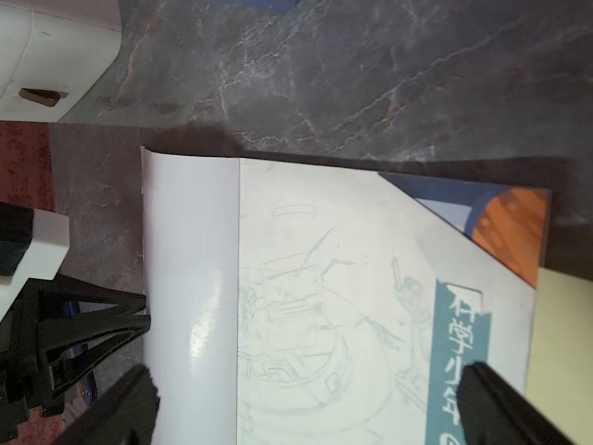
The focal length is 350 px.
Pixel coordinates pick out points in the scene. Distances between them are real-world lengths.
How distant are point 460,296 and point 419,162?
5.9 cm

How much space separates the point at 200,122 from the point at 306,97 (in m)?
0.11

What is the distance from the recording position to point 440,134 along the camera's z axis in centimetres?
15.7

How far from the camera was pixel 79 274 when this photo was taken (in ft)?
1.73

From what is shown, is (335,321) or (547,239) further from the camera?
(335,321)

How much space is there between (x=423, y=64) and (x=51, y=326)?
0.29 m

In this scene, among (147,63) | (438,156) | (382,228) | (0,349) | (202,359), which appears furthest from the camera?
(147,63)

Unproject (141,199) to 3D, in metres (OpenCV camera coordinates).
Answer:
(-0.161, -0.024, 0.370)

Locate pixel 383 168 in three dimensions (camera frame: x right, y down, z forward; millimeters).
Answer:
(45, -26, 178)

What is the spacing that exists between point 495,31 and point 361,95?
65mm

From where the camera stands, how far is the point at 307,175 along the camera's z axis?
0.686 ft

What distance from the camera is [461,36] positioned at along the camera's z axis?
0.14 m

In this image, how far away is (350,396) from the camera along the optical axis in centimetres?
20.8

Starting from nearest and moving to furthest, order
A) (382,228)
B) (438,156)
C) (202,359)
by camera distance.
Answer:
(438,156) < (382,228) < (202,359)

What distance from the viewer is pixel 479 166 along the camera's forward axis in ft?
0.49

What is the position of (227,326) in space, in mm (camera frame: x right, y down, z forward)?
(-52, 72, 277)

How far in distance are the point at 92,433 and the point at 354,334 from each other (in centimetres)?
14.5

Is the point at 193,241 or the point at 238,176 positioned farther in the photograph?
the point at 193,241

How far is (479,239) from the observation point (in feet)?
0.49

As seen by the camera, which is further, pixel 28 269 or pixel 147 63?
pixel 147 63

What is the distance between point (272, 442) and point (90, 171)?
0.38 meters

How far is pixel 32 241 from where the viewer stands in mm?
218

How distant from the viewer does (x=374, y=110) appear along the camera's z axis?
6.96 inches
